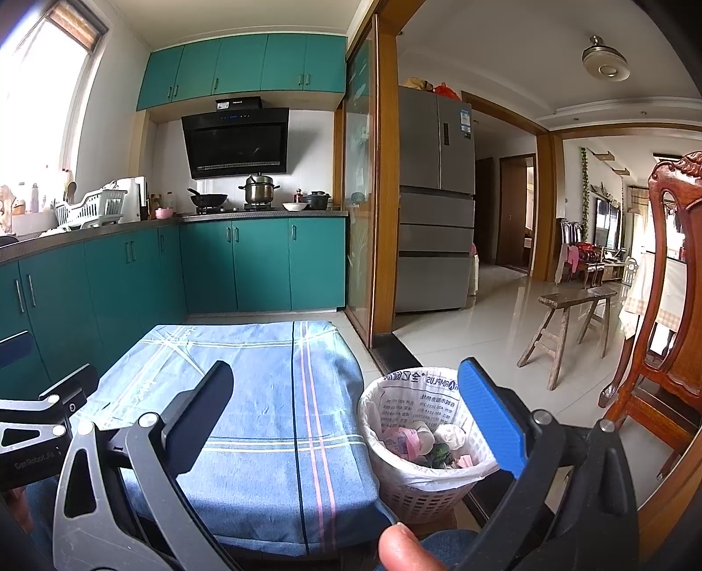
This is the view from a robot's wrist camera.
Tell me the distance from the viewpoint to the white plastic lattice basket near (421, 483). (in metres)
~0.27 metres
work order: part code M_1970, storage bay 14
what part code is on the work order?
M_1970
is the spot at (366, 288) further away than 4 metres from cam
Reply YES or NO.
NO
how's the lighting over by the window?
it's very bright there, with the window pretty much blown out to white.
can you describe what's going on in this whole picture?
it's a wide view of a home with teal cabinets, a stove and a dark range hood on the left, and a grey fridge and wooden furniture in the room on the right. up close there's a low surface covered with a blue striped cloth, next to a lined bin with some rubbish in it. black gripper parts and a fingertip show along the bottom edge.
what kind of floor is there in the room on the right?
shiny, pale tiles
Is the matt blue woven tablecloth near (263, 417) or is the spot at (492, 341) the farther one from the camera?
The spot at (492, 341)
